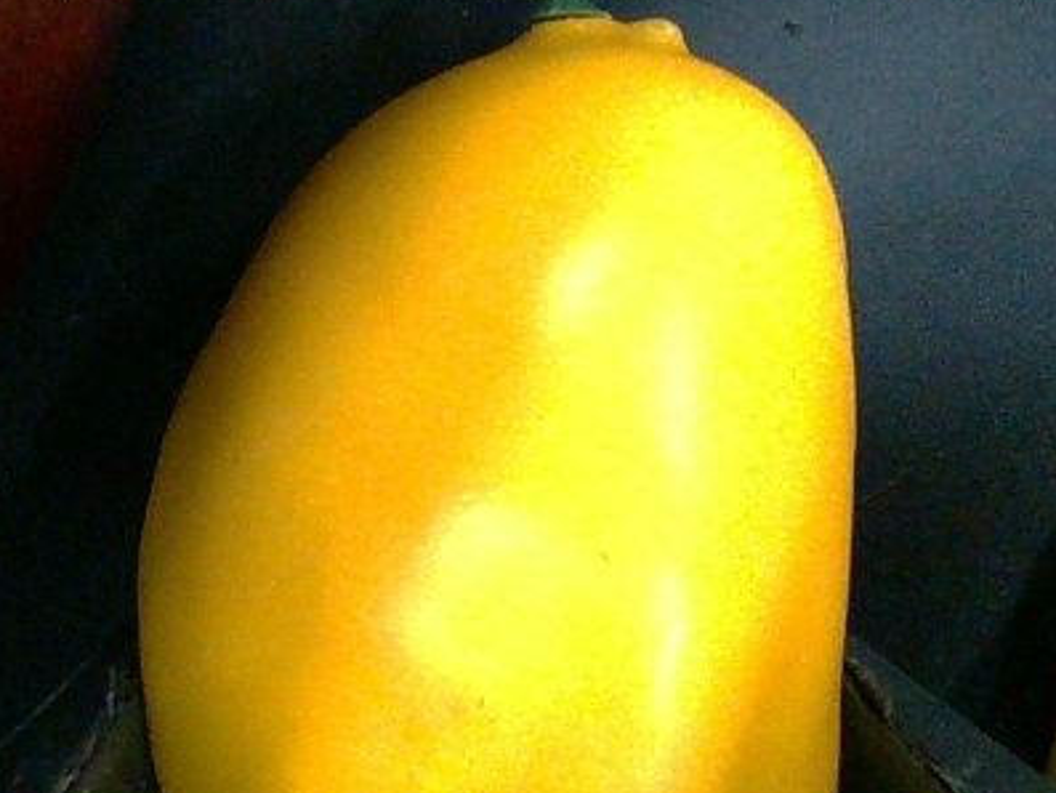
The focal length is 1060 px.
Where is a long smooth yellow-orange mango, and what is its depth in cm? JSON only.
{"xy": [496, 554], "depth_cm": 7.0}
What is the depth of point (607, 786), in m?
0.07
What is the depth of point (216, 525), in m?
0.08
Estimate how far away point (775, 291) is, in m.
0.08
